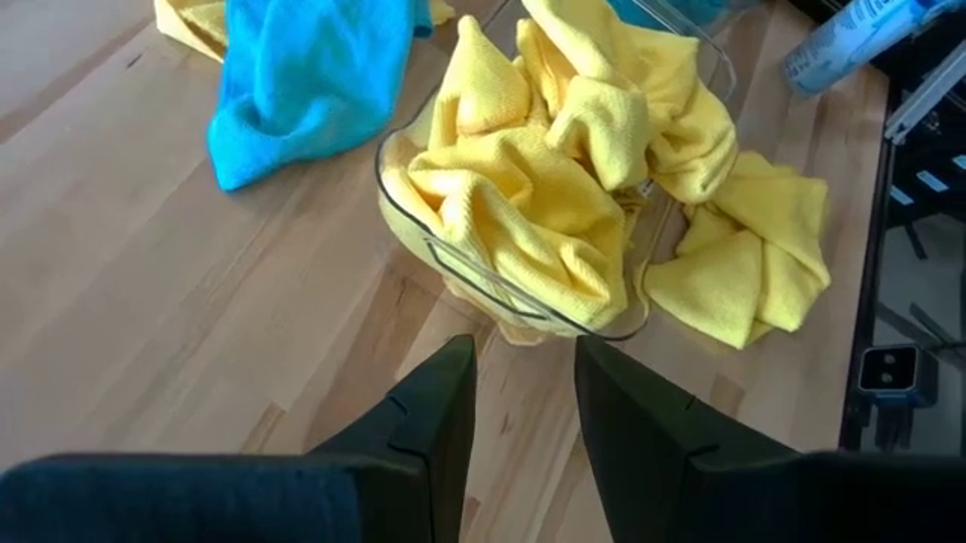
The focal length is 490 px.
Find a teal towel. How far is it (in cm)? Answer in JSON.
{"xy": [317, 58], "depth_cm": 33.1}
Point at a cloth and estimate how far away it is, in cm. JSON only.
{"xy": [743, 281], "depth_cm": 39.9}
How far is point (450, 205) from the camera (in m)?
0.23
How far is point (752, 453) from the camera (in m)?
0.06
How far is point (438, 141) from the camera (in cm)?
28.9
